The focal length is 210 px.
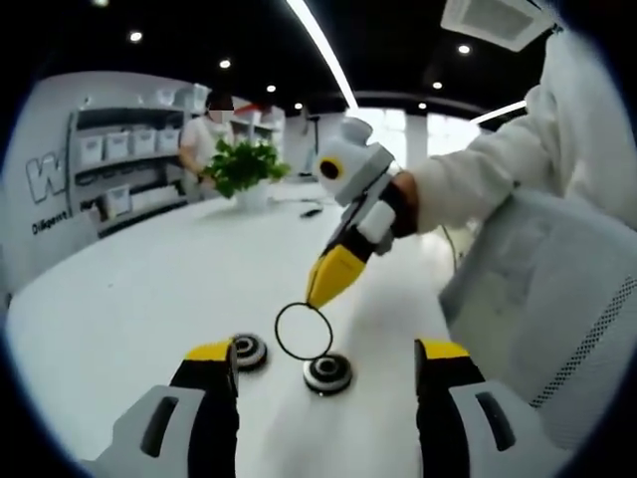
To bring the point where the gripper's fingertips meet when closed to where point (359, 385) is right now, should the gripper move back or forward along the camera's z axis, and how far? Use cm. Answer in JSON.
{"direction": "forward", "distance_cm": 4.0}

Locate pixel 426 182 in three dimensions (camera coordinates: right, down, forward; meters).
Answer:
(0.116, -0.069, 0.211)

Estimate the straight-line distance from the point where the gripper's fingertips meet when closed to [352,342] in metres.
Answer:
0.11

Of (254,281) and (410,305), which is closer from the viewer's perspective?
(410,305)

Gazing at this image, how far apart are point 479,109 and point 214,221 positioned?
18.038 ft

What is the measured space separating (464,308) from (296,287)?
0.25 m

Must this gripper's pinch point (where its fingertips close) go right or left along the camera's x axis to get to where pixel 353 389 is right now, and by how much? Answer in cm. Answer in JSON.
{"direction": "right", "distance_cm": 2.3}

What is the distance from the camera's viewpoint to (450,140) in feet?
13.88

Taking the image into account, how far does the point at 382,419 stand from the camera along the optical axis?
120 mm

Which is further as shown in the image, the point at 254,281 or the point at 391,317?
the point at 254,281

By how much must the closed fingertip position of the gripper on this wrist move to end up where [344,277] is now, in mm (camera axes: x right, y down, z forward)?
(12, -35, 36)

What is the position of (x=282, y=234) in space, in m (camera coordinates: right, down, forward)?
(-0.106, -0.026, 0.540)

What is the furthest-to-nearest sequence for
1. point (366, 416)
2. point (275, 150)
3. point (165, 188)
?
1. point (165, 188)
2. point (275, 150)
3. point (366, 416)

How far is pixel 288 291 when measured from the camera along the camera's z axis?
11.78 inches

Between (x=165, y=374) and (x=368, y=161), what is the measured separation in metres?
0.29

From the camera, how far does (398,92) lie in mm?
3481

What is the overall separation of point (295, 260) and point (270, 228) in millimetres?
231

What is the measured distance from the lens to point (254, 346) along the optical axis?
0.18 metres

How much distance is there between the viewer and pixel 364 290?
11.84 inches

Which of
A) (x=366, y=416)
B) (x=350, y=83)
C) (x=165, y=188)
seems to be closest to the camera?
(x=366, y=416)

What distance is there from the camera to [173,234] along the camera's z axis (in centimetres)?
56.1

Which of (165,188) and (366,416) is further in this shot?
(165,188)

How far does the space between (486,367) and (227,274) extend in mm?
409

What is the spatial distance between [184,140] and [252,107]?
2814 millimetres

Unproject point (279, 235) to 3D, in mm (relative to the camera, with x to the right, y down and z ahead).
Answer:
(-113, -23, 534)

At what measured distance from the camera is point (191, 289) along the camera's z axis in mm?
290

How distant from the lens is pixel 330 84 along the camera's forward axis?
372.0 cm
